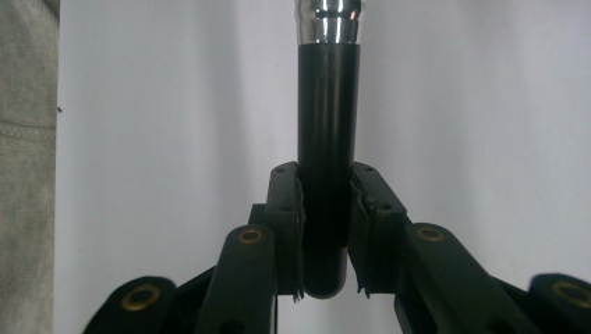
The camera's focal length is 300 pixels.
the point at 581,117 z distance from camera: 174 mm
camera-to-point at 43,167 distance: 191 mm
lens-to-point at 264,24 distance: 179 mm
